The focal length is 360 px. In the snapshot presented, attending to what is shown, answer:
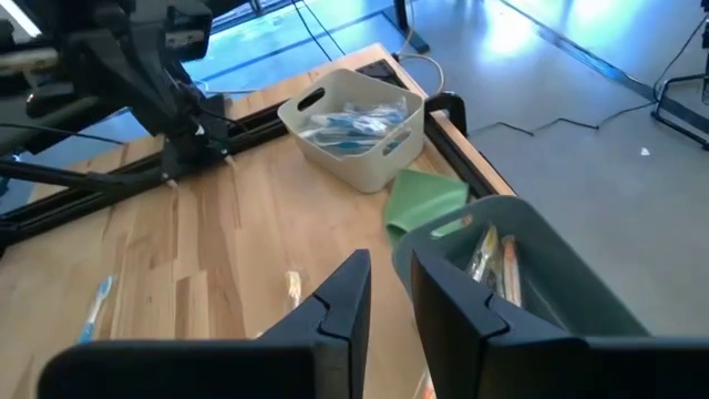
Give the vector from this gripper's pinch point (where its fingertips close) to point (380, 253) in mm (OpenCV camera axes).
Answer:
(13, 47, 326)

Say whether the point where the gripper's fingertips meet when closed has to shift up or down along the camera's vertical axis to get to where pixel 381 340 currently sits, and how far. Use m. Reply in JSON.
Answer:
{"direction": "down", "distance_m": 0.127}

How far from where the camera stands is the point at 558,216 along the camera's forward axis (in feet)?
4.400

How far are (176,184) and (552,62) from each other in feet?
6.677

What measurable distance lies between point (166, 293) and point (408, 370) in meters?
0.329

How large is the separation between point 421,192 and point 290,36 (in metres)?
2.859

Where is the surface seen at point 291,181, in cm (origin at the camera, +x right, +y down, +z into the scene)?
(-10.6, -2.8, 55.3)

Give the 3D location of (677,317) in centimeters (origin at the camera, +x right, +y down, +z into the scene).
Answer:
(93.2, 34.9, 104.3)

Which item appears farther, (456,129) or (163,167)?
(163,167)

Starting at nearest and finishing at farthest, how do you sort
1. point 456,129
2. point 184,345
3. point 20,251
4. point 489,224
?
point 184,345 → point 489,224 → point 456,129 → point 20,251

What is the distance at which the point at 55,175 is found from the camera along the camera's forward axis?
1.827ft

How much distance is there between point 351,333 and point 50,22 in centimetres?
34.0

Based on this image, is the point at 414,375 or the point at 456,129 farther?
the point at 456,129

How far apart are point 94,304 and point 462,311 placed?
57.7 cm

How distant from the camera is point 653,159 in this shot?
1.401 metres

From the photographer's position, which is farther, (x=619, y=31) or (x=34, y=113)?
(x=619, y=31)

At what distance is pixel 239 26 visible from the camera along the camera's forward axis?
3.305m

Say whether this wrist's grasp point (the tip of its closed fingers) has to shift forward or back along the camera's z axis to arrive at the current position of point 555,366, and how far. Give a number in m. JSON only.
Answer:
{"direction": "back", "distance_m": 0.069}

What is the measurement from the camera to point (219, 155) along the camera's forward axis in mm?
607

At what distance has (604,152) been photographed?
1.476 meters

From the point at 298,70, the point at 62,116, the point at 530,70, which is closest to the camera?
the point at 62,116

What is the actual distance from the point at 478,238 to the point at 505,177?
4.058ft

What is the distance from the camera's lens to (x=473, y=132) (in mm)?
1735

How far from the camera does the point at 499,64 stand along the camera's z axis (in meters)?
2.033

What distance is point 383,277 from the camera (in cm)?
41.3

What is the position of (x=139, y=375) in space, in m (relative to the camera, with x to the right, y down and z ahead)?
(-0.022, 0.017, 0.035)

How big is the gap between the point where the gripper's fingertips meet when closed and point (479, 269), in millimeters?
265
